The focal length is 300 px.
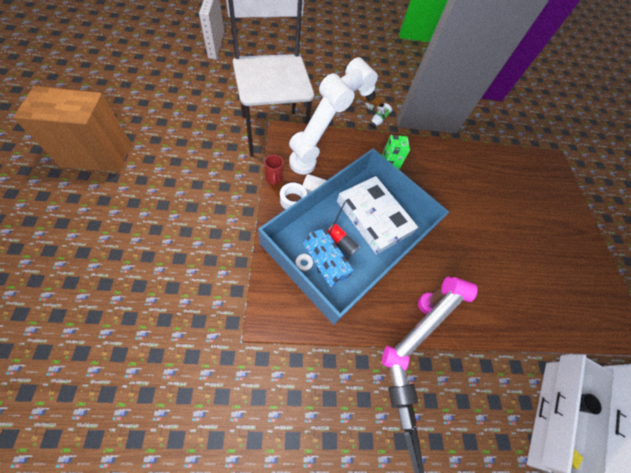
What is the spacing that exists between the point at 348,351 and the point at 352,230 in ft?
2.484

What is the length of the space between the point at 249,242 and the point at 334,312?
103.0 centimetres

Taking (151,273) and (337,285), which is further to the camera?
(151,273)

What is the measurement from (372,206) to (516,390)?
4.389 ft

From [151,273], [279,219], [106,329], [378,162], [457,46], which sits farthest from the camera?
[457,46]

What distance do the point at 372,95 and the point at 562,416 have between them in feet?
5.421

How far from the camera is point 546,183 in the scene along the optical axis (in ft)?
4.766

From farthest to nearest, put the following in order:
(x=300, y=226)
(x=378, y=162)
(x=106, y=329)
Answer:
(x=106, y=329) > (x=378, y=162) > (x=300, y=226)

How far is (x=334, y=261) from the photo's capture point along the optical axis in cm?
100.8

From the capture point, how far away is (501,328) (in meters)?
1.097

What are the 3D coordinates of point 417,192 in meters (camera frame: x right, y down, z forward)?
(0.408, -0.175, 1.211)

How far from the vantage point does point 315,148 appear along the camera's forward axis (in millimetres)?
1208

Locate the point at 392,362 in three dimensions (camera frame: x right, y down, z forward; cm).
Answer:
(21.7, 35.5, 85.6)

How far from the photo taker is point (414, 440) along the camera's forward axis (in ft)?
2.683

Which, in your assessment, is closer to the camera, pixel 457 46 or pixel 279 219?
pixel 279 219

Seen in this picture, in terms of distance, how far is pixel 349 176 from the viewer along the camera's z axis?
128.7 centimetres

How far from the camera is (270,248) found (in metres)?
1.060

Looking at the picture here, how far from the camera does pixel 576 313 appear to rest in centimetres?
115.8

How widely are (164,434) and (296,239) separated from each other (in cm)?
108.8

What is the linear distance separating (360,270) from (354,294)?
0.315 ft

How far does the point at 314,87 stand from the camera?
254.4cm

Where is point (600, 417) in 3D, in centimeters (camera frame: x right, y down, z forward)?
(130.6, 82.9, 139.0)
